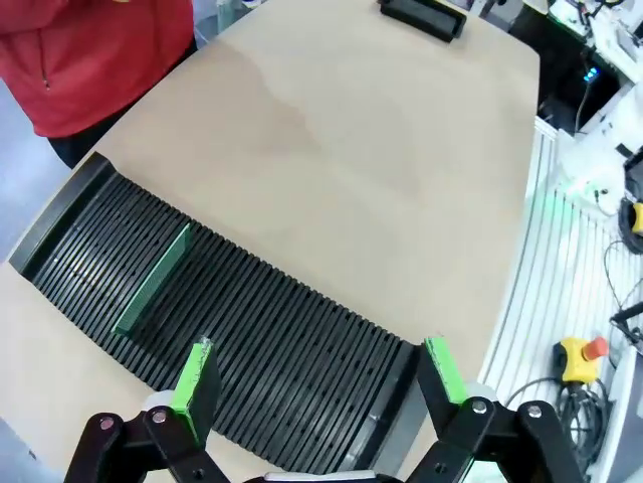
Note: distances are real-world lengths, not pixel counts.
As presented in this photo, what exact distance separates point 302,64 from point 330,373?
1.590 feet

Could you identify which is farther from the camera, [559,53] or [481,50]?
[559,53]

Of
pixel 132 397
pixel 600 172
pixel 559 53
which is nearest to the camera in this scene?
pixel 132 397

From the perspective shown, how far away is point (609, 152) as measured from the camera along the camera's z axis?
0.628 m

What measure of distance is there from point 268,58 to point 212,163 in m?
0.238

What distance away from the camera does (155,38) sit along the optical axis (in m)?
0.504

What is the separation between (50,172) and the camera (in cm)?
128.9

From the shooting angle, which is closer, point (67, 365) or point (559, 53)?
point (67, 365)

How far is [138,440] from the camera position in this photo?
0.087 metres

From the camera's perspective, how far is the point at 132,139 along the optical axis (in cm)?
45.9

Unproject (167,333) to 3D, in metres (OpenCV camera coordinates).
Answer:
(-0.159, 0.090, 0.348)

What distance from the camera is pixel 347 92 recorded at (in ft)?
1.799

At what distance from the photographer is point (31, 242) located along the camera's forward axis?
332mm

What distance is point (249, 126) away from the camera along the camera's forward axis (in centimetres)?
49.3

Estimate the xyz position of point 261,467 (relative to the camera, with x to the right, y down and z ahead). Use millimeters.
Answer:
(-58, 217, 310)

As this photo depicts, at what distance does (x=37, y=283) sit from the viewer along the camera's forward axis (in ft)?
1.108

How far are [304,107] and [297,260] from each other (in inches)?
9.70

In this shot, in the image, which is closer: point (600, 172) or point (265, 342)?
point (265, 342)

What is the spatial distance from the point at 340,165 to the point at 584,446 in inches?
27.16

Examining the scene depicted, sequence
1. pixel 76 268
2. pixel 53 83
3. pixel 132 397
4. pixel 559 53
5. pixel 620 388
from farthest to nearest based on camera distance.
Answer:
1. pixel 559 53
2. pixel 620 388
3. pixel 53 83
4. pixel 76 268
5. pixel 132 397

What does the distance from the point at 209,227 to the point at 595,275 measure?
78.9 centimetres

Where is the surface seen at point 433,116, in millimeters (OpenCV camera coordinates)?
(186, -215, 556)

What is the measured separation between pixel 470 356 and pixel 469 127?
37.6 centimetres
